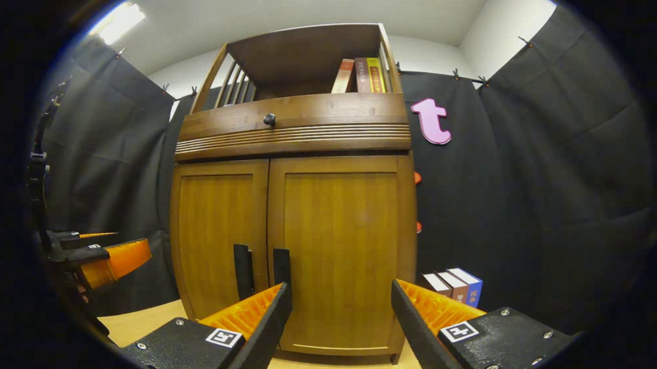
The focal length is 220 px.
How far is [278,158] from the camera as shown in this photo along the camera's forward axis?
17.09 inches

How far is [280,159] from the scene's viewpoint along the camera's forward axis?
43.1 centimetres

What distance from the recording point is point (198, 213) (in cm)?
42.4

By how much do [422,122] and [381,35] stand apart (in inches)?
20.84

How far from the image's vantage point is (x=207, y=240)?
41.2 centimetres

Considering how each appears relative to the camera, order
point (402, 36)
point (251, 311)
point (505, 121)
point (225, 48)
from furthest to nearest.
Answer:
point (402, 36) → point (505, 121) → point (225, 48) → point (251, 311)

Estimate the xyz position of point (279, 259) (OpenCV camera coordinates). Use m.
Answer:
(-0.091, 0.158, 0.359)

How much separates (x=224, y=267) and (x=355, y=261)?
0.952 ft

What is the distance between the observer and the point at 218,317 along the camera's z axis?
85 mm

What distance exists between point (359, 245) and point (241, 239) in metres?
0.246

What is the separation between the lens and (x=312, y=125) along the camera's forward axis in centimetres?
43.1

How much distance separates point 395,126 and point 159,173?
1271 mm

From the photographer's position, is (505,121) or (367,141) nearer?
(367,141)

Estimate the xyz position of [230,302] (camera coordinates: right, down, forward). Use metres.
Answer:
(-0.234, 0.317, 0.386)

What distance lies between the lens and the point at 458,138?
866mm

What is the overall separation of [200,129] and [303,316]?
56.6cm

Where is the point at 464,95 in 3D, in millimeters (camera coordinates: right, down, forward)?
(752, -564, 899)

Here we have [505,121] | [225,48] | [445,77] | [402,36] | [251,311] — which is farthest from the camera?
[402,36]

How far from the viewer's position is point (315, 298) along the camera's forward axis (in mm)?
368

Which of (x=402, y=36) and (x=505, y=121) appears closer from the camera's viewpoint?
(x=505, y=121)

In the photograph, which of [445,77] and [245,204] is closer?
[245,204]

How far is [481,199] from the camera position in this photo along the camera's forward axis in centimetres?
79.1

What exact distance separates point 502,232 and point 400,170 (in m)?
0.828
